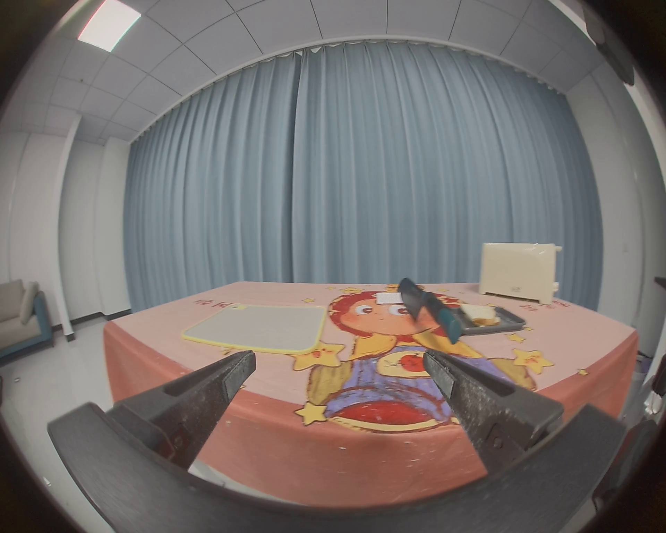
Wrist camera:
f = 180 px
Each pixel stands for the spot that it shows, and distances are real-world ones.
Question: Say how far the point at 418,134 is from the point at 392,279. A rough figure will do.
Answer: 1.04 m

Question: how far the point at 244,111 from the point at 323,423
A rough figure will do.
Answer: 2.04 m

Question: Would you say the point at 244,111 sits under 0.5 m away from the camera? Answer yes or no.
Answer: no

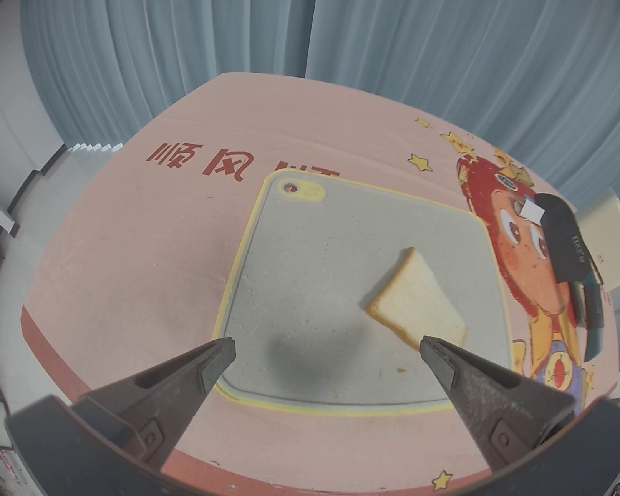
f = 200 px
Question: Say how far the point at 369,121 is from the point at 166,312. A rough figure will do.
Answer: 0.35 m

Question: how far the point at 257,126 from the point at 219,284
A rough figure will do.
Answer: 0.21 m

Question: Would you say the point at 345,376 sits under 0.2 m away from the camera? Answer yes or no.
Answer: yes

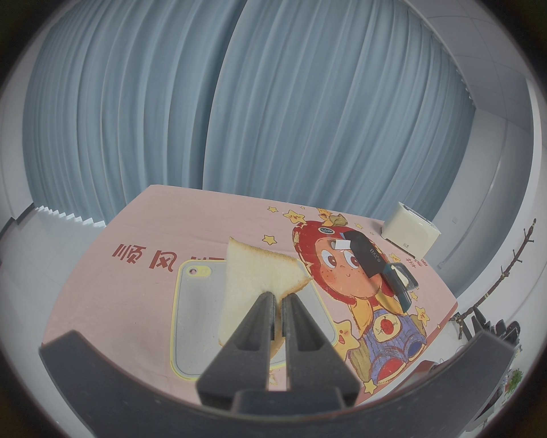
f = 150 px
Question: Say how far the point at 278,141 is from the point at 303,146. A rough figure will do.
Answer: 0.17 m

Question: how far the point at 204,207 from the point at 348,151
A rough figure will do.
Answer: 1.06 m

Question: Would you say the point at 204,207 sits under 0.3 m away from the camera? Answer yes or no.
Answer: no

